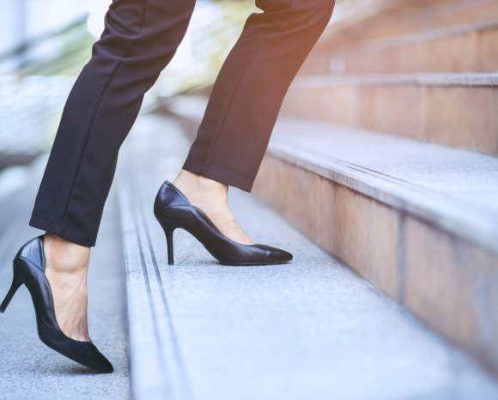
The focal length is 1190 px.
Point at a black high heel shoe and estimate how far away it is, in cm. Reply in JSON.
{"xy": [209, 232], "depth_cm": 187.7}
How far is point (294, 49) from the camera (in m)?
1.869
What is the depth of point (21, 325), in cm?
207.9
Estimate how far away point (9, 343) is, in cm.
196.1
